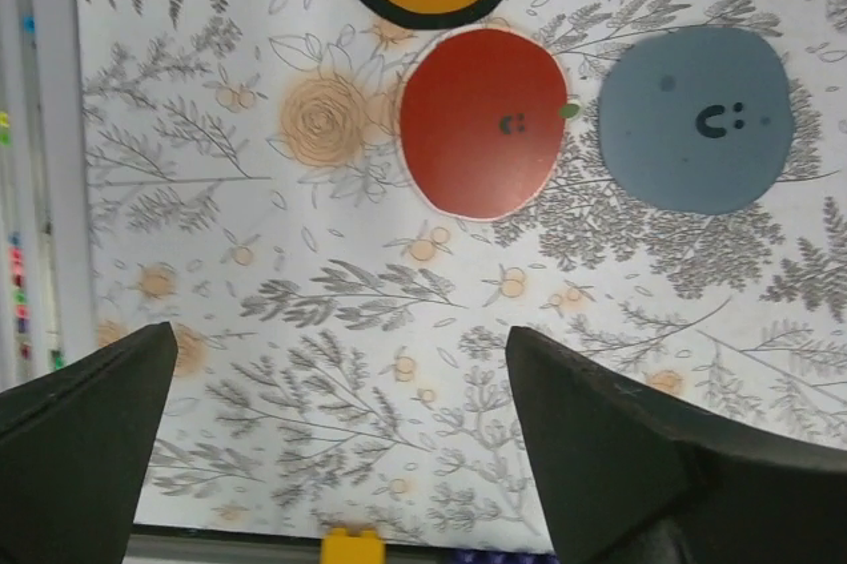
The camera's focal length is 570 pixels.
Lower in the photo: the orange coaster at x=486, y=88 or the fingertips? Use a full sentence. The fingertips are lower in the photo.
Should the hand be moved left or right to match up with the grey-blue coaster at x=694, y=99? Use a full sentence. To line up with the grey-blue coaster at x=694, y=99, the gripper must shift right.
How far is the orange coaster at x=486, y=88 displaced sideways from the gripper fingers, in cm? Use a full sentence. The lateral shift required before the jaws line up with the orange coaster at x=486, y=88 is 7 cm to the right.
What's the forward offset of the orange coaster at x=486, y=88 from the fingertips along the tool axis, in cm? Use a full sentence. To be level with the orange coaster at x=486, y=88, the gripper must still advance 15 cm.
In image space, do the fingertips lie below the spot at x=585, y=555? No.
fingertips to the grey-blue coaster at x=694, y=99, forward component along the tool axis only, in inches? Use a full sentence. To be level with the grey-blue coaster at x=694, y=99, the gripper must still advance 6 in.
